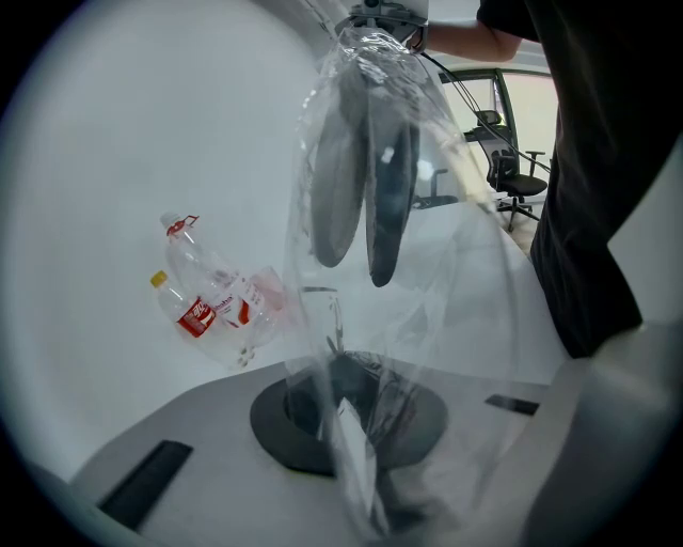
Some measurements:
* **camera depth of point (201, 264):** 0.26 m
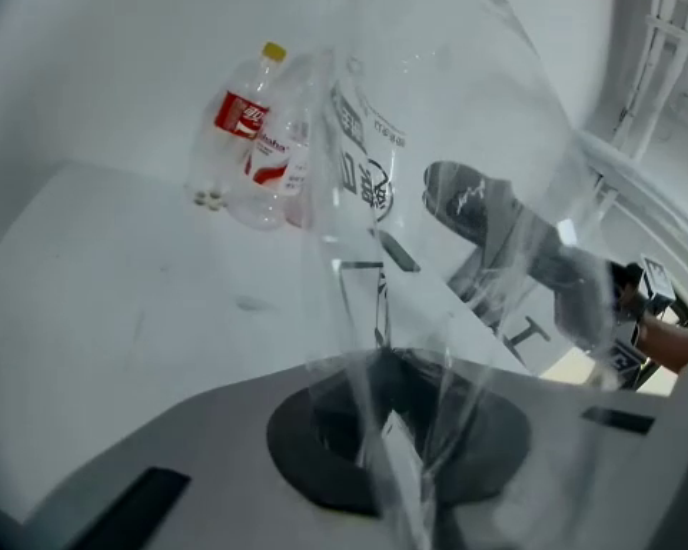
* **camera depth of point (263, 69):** 0.21 m
